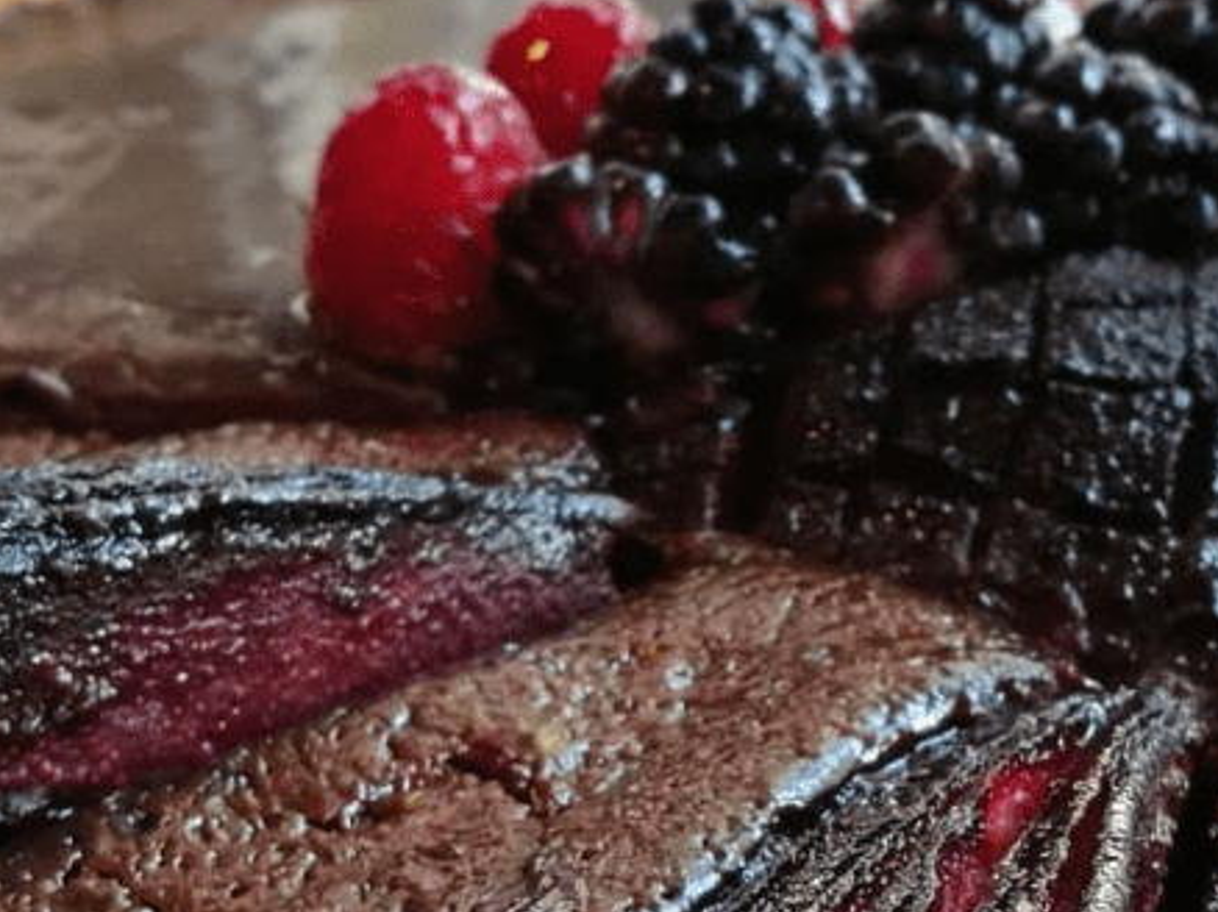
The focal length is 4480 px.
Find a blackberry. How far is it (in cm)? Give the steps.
Position in the image: (735, 104)
Endpoints: (588, 137), (869, 73)
Size in pixels = √((869 - 588)² + (137 - 73)²) = 288 px
True size ≈ 2.0 cm
Distance = focal length · true size / size in pixels = 4480 · 2.0 / 288 = 31.1 cm
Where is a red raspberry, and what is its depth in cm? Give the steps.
Position in the image: (415, 215)
Endpoints: (371, 360), (457, 68)
Size in pixels = √((457 - 371)² + (360 - 68)²) = 304 px
True size ≈ 2.2 cm
Distance = focal length · true size / size in pixels = 4480 · 2.2 / 304 = 32.4 cm
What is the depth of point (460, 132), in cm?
32.4
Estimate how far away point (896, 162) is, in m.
0.305
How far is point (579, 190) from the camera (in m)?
0.312
